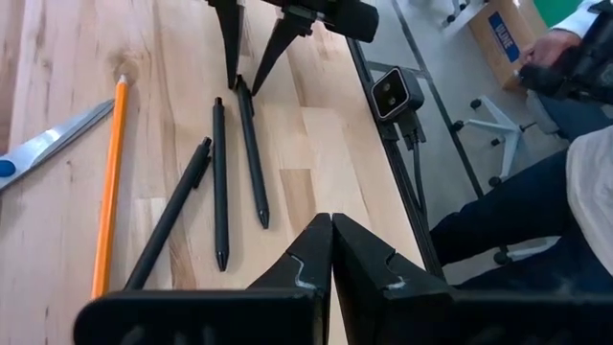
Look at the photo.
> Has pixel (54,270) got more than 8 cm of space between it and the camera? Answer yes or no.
yes
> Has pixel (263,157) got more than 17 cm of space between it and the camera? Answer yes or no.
yes
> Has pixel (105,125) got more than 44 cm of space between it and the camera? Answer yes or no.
no
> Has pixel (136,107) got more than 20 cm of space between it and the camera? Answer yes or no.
yes
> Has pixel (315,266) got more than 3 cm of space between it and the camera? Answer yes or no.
yes
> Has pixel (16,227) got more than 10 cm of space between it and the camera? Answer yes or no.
yes
